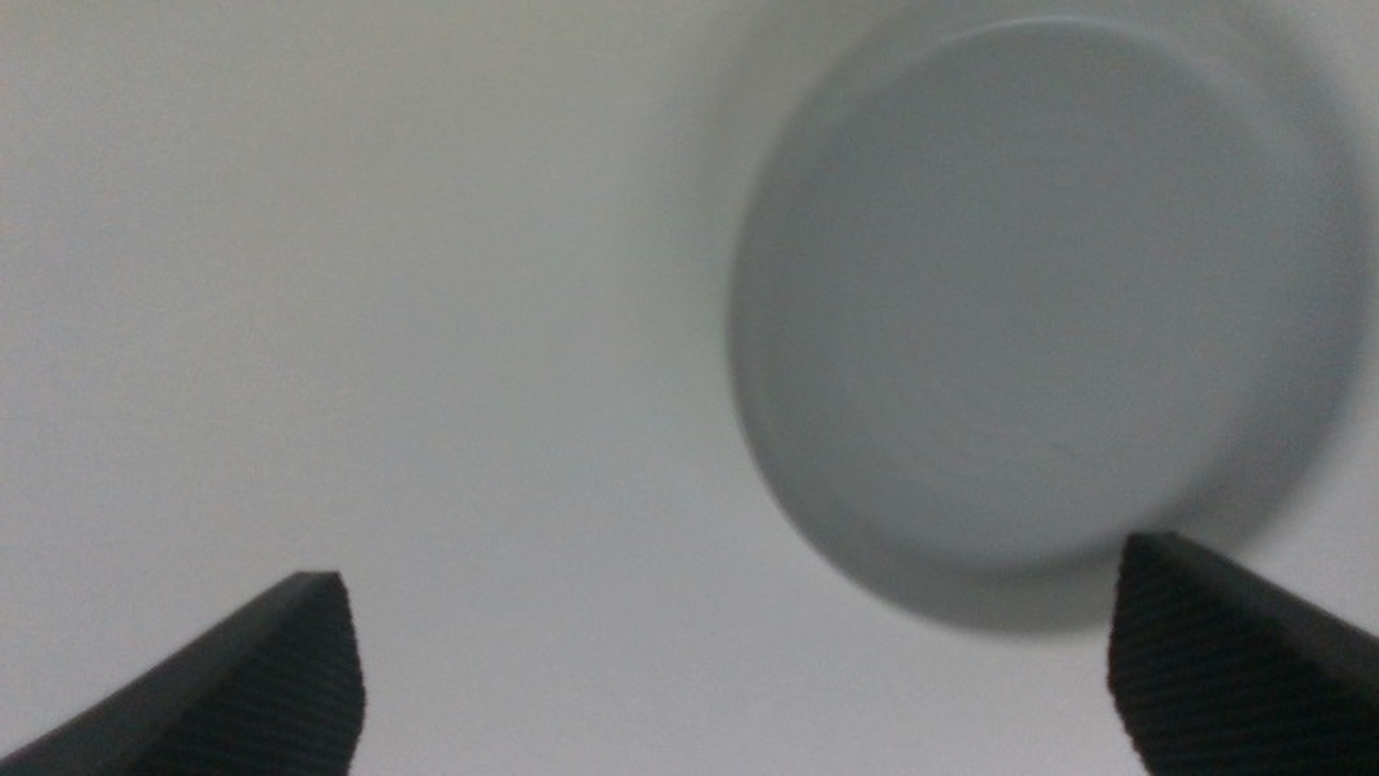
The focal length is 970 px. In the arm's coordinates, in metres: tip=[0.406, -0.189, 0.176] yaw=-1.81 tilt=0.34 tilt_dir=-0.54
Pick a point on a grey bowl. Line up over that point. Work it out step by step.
Grey bowl: pixel (1035, 302)
Going straight down, the gripper lands at: (650, 457)
Error right in the picture ~ 0.118 m
Error up in the picture ~ 0.041 m
Picture right, in the arm's axes = (cos(yaw), sin(yaw)) = (cos(-1.81), sin(-1.81)) = (-0.237, -0.972)
Picture up, in the arm's axes = (-sin(yaw), cos(yaw)) = (0.972, -0.237)
Move = error right * picture right + error up * picture up = 0.118 * (-0.237, -0.972) + 0.041 * (0.972, -0.237) = (0.012, -0.124) m
Target = tip + move = (0.406, -0.189) + (0.012, -0.124) = (0.418, -0.313) m
Length of the move = sqrt(0.012**2 + (-0.124)**2) = 0.125 m
Lined up before moving (within 0.02 m)? 0.125 >= 0.02, so no
